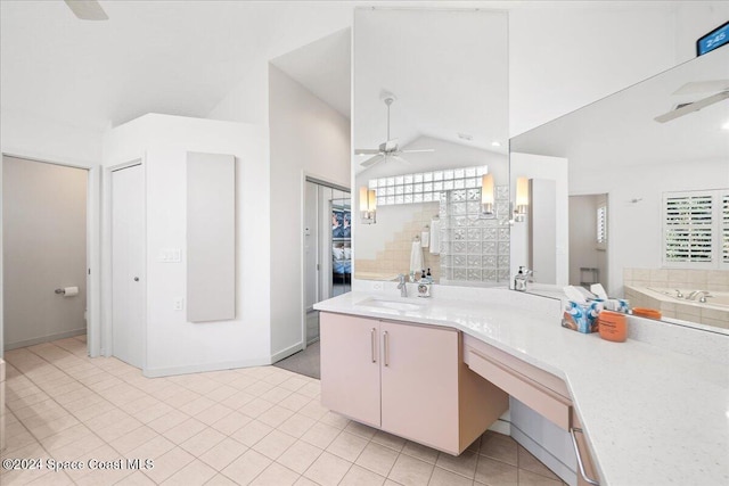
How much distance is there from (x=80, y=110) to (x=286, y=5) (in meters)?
2.34

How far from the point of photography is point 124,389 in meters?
2.52

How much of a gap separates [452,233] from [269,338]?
6.80 feet

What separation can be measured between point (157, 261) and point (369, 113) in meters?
2.35

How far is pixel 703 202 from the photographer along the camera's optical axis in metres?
1.07

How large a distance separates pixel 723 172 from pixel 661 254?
34 cm

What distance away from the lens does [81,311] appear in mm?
3971

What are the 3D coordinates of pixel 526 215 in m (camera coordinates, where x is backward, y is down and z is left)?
(-1.82, -0.17, -1.00)

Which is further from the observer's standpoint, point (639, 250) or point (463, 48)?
point (463, 48)

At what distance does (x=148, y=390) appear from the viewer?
2.50 metres

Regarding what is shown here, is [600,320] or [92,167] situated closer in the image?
[600,320]

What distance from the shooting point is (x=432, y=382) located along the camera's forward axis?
1572 mm

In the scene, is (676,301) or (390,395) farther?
(390,395)

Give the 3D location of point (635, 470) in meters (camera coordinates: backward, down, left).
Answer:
(-0.53, 0.41, -0.49)

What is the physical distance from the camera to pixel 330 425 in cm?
202

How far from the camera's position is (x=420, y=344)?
5.27 feet

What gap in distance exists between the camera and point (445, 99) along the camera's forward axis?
2.12m

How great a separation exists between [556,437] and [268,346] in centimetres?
243

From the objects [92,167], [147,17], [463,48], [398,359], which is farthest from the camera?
[92,167]

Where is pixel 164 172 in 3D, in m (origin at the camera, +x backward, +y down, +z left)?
(-2.79, -0.66, 1.88)

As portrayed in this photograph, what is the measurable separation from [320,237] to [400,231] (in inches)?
72.5

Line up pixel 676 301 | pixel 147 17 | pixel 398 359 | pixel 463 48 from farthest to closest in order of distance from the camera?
pixel 147 17 > pixel 463 48 > pixel 398 359 > pixel 676 301

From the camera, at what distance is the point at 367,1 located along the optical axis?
2.41 meters
